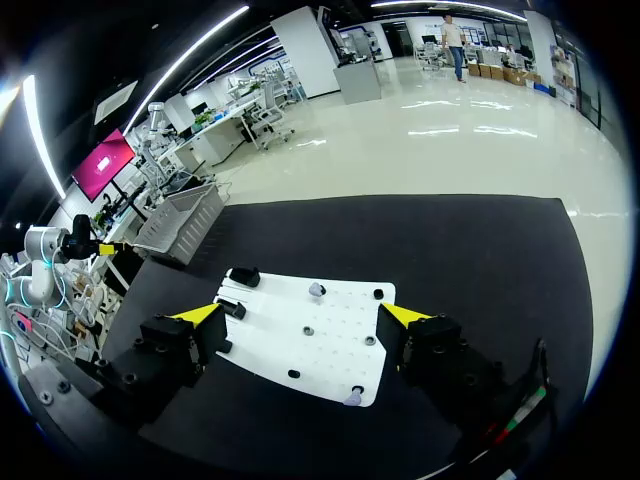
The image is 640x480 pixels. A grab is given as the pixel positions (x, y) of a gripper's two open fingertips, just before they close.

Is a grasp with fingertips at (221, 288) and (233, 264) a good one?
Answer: No

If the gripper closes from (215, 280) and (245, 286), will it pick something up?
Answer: No

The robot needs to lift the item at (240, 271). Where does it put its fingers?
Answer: [[244, 296], [252, 264]]

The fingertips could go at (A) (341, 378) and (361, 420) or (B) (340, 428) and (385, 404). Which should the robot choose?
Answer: A

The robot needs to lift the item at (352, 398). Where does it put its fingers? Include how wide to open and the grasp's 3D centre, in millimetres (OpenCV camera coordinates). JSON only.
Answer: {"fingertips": [[330, 409], [376, 388]], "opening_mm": 56, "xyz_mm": [50, 181, 173]}

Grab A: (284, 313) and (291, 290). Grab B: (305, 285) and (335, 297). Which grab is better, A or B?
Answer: B

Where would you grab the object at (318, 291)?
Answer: [[307, 302], [330, 283]]

